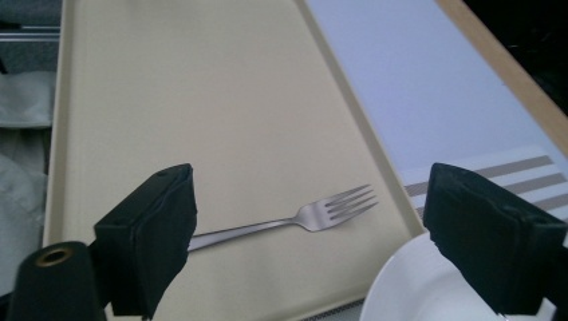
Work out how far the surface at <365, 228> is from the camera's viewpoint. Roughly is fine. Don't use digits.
Twenty-four centimetres
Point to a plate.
<409, 294>
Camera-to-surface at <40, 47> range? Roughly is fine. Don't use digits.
Twenty-nine centimetres
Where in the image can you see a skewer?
Not in the image
